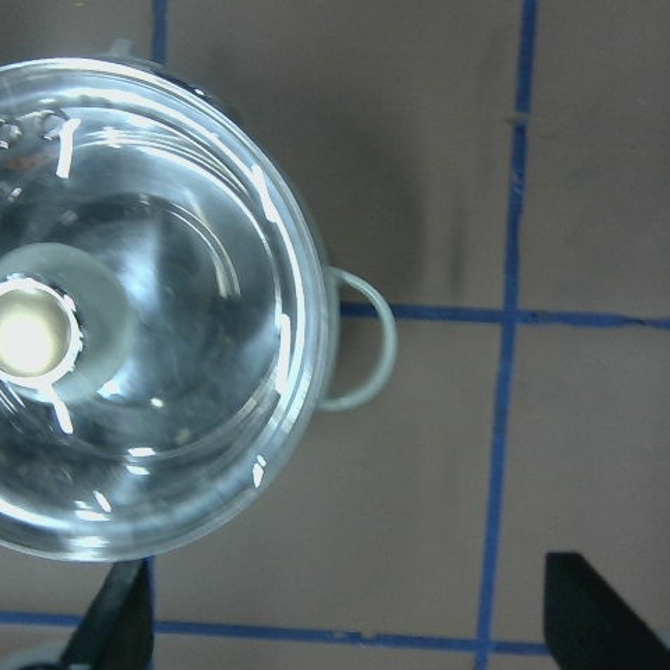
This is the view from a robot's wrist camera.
**Question:** How big is the gap between the gripper tips and the lid at <88, 317>?
**Answer:** Something like 16.2 cm.

